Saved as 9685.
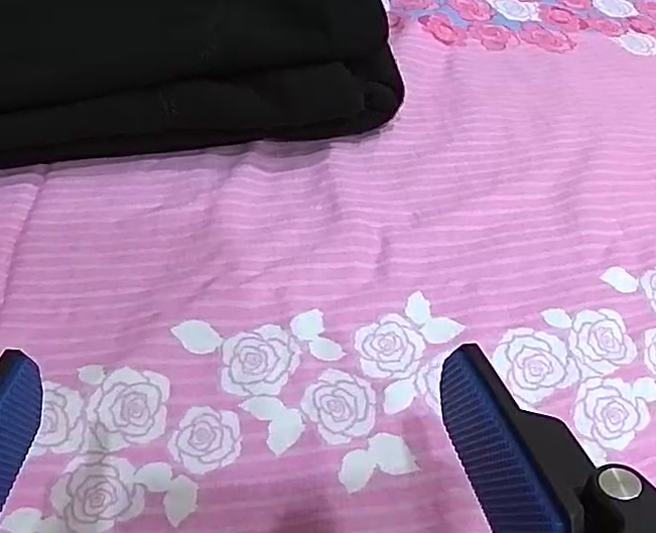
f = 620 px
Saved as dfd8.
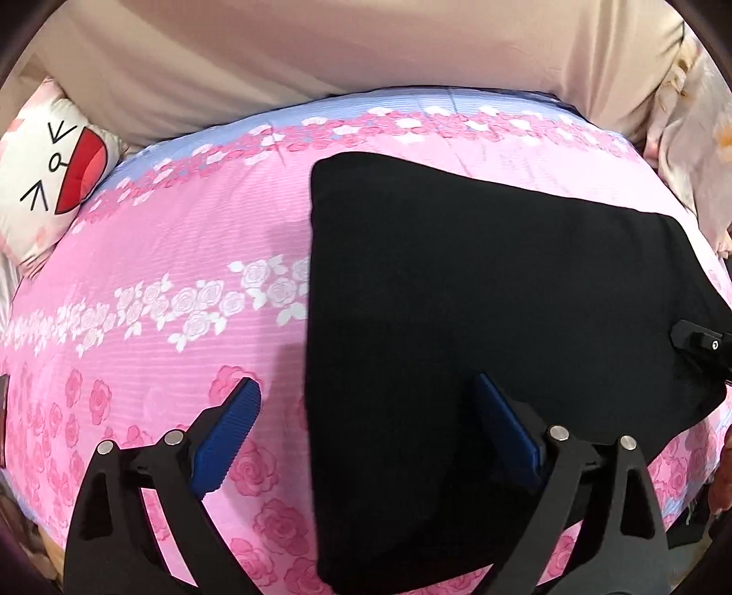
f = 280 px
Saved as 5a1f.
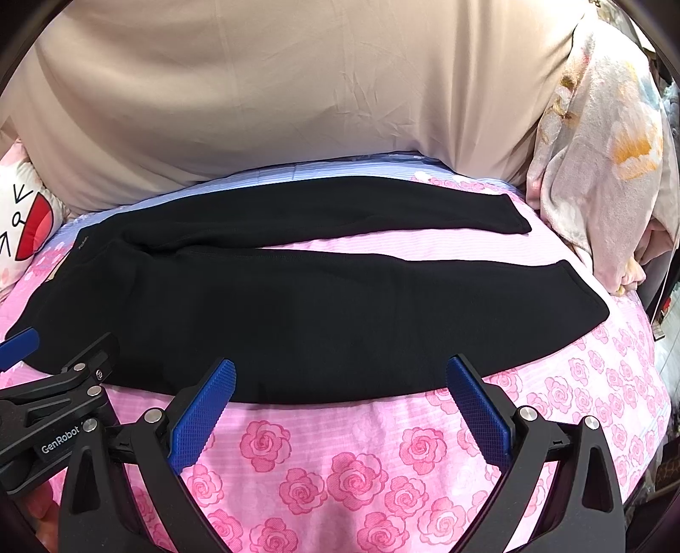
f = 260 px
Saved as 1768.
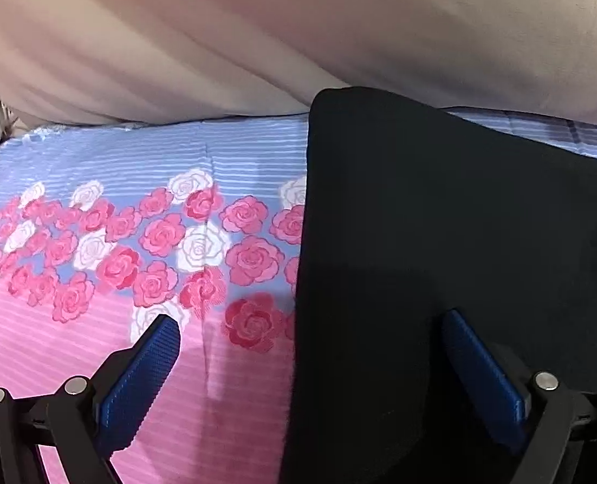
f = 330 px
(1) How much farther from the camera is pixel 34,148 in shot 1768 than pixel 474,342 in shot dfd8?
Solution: 18.5 cm
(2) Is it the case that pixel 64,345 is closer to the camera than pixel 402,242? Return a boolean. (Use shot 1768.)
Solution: False
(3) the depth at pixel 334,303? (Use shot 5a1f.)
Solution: 24.1 cm
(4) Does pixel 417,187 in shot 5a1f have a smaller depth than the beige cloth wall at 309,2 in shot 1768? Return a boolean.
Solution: False
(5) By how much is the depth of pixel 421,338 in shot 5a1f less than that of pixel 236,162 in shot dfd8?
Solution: 10.4 cm
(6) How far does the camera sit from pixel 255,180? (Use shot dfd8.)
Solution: 28.3 cm
